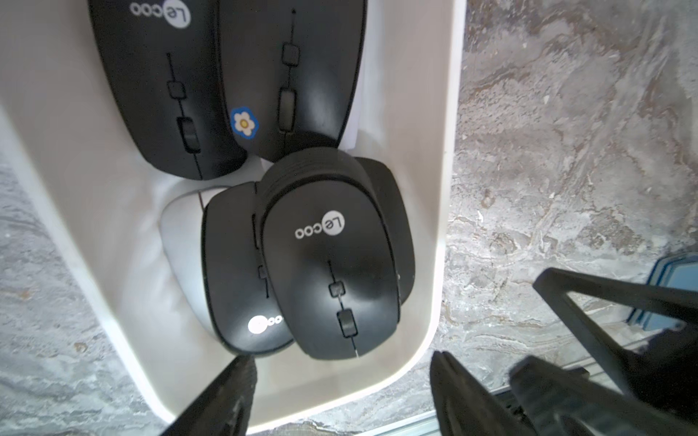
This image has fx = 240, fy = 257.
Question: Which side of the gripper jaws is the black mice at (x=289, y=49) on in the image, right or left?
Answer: left

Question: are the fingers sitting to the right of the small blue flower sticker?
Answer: yes

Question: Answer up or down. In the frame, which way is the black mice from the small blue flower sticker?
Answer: up

